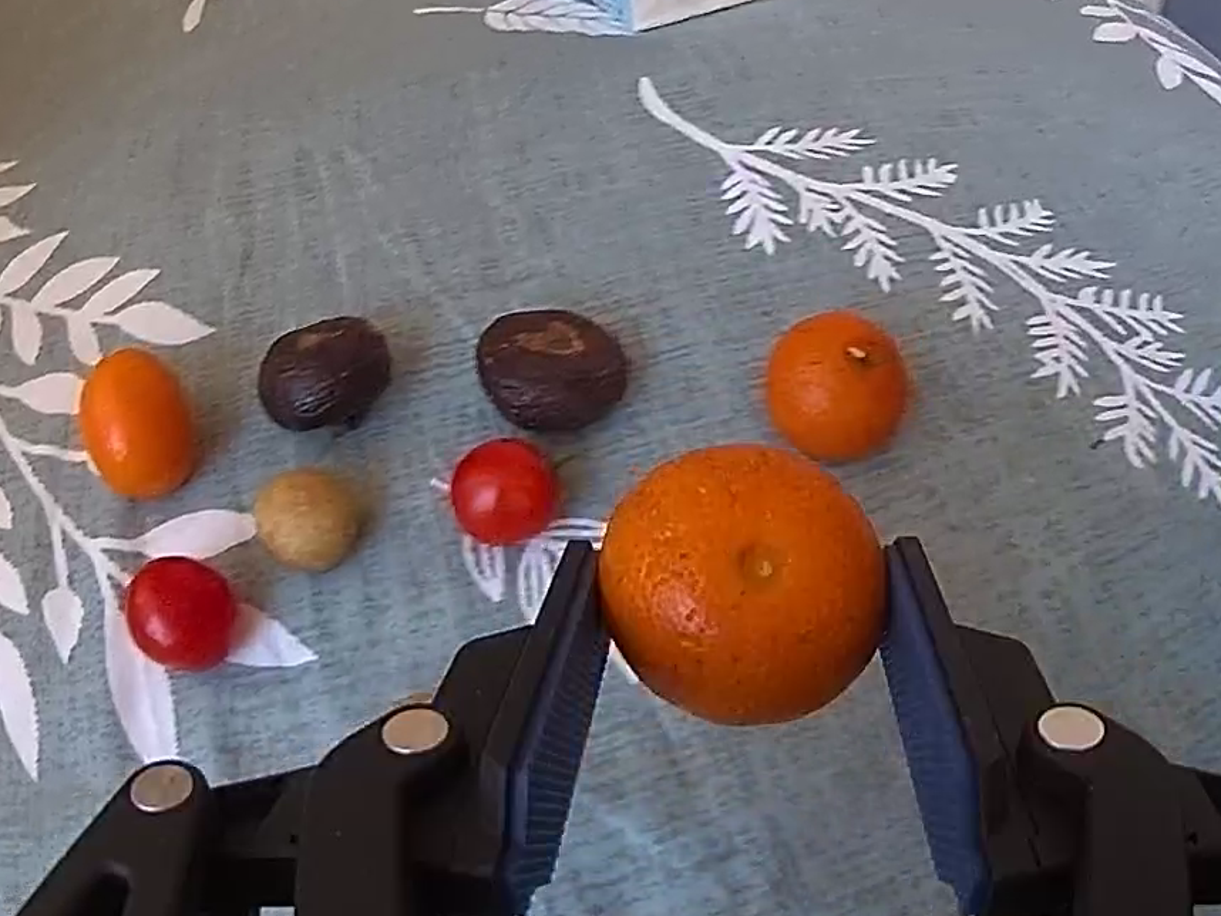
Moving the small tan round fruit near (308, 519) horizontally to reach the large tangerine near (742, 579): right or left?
right
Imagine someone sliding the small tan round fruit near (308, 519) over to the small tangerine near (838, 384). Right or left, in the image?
right
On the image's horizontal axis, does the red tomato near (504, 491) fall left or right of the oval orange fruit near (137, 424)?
right
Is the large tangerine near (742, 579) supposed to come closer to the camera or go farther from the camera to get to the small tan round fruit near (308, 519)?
farther
